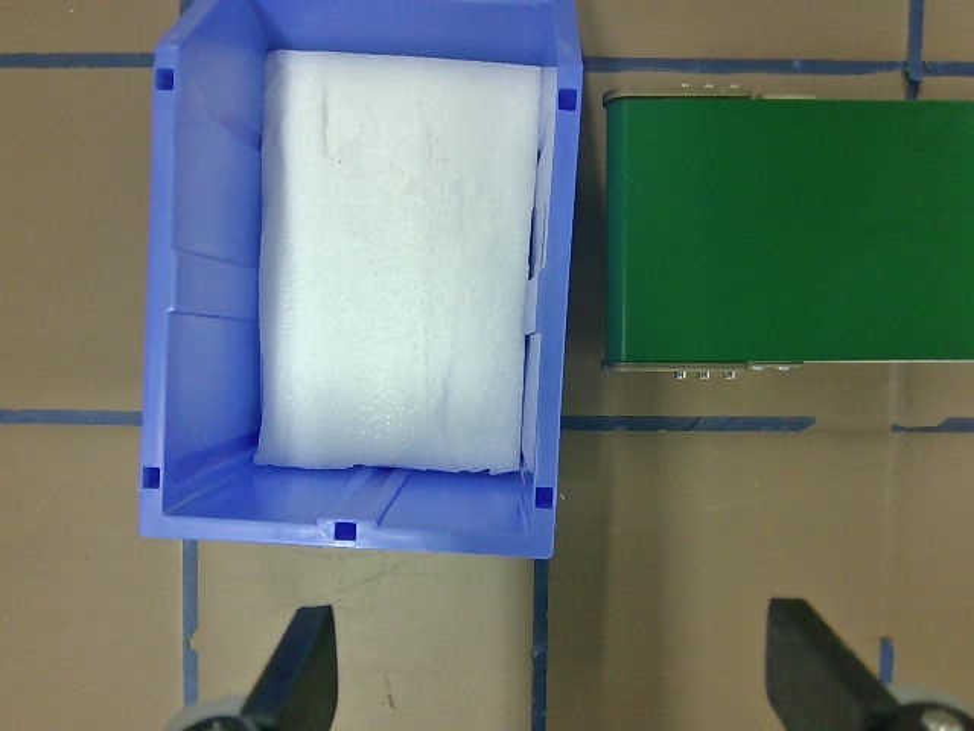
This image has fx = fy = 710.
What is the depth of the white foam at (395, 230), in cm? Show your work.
True span ~ 25.4 cm
Edge pixels: (383, 465), (404, 57)
Apparent span = sqrt((404 - 383)**2 + (465 - 57)**2) = 409 px
Distance from the camera = focal length * true span / apparent span = 710 * 25.4 / 409 = 44.1 cm
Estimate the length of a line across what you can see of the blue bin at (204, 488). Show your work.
True span ~ 19.8 cm
Edge pixels: (151, 265), (566, 279)
Apparent span = sqrt((566 - 151)**2 + (279 - 265)**2) = 415 px
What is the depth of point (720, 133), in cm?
39.9
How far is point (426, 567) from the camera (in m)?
0.482
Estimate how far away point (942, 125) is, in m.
0.400
